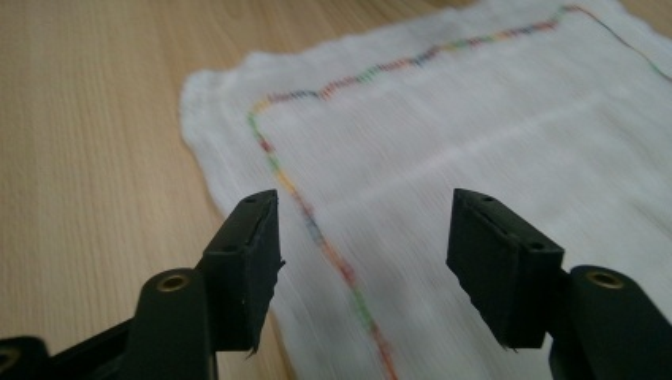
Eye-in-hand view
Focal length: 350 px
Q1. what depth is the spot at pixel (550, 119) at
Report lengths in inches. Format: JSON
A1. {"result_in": 6.8}

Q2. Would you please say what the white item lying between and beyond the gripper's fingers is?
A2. It is a white cloth with a line of multicoloured stitching near its edge.

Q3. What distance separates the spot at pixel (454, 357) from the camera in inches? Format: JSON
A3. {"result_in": 4.8}

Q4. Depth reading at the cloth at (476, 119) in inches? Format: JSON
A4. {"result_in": 6.7}

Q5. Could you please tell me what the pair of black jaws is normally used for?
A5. Gripping and holding objects

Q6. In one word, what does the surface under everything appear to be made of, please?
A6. Wood

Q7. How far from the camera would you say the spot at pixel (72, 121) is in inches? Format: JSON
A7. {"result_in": 6.1}

